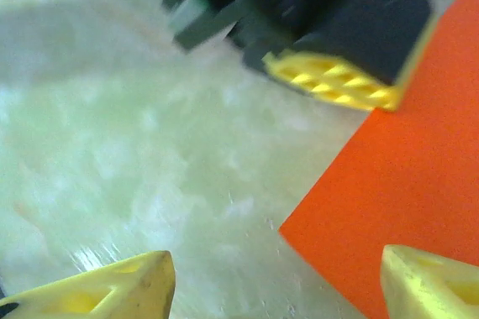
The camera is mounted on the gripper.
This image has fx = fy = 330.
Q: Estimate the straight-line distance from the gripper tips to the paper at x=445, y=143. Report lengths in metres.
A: 0.102 metres.
